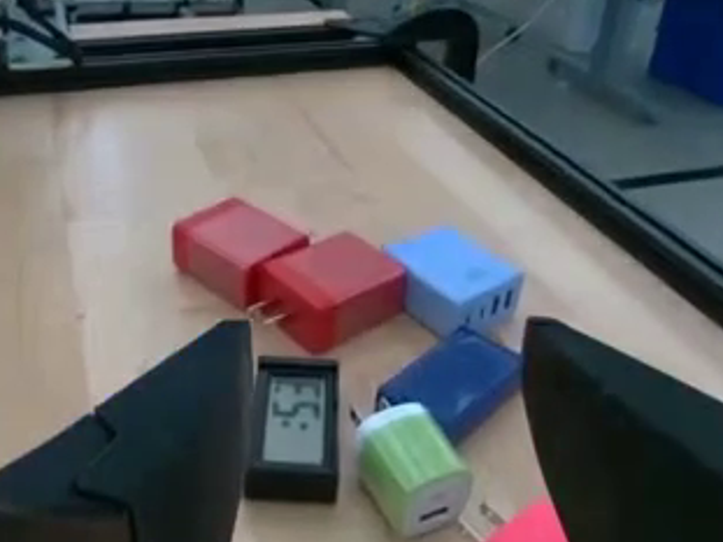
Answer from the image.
The green charger: how wide?
~33 millimetres
How wide does the hand have to open to take the red block at x=333, y=284?
~59 millimetres
What distance separates the green charger from the camera?
~251 millimetres
